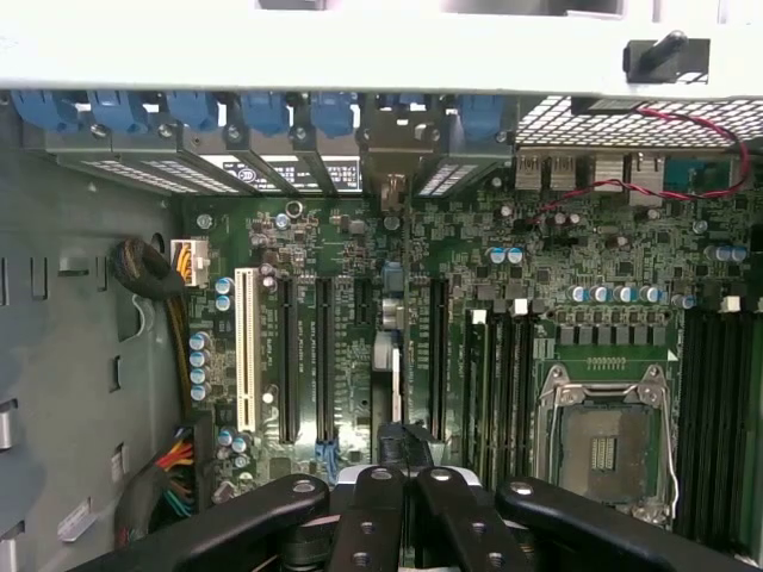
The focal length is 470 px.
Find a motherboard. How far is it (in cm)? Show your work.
Position in the image: (491, 321)
Endpoints: (191, 327), (683, 353)
Size in the image = sqrt((683 - 191)^2 + (353 - 327)^2) = 493 px
Physical size: about 27.4 cm
Depth = focal length * physical size / size in the image = 470 * 27.4 / 493 = 26.1 cm
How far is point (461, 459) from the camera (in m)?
0.261
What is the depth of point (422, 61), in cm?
10.1
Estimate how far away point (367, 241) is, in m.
0.254
